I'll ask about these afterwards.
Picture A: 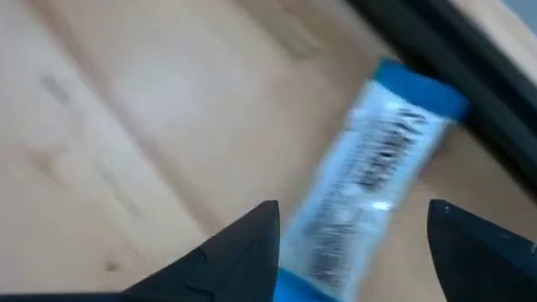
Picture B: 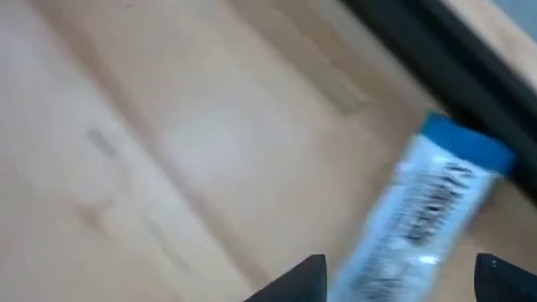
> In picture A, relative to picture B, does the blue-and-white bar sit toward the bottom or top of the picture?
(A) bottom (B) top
B
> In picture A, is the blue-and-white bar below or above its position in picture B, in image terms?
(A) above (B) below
A
